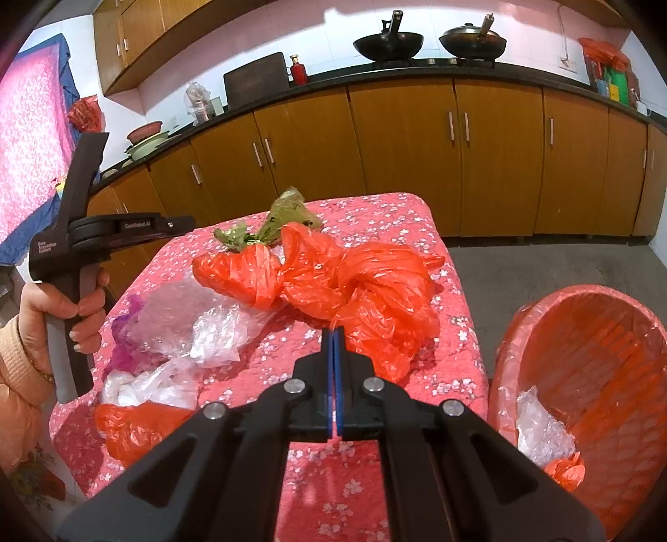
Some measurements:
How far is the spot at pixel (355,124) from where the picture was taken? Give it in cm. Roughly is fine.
81 cm
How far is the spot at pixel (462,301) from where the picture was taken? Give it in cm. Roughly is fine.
22 cm
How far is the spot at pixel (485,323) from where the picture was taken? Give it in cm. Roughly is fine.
74 cm
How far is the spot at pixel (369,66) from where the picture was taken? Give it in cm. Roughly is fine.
104 cm
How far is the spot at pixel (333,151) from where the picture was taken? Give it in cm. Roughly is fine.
90 cm
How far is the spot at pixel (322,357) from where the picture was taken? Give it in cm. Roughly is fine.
10 cm
